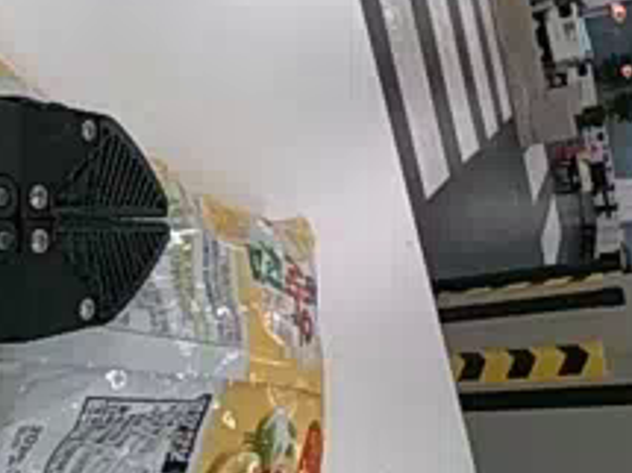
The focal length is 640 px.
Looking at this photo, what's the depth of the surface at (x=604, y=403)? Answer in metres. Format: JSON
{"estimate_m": 1.46}
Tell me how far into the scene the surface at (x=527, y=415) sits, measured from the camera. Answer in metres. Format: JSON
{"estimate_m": 2.39}
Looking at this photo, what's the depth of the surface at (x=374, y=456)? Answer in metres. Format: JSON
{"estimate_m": 0.52}
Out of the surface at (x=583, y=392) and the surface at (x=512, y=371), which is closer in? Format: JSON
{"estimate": "surface at (x=583, y=392)"}
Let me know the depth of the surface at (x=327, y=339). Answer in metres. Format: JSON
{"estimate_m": 0.48}
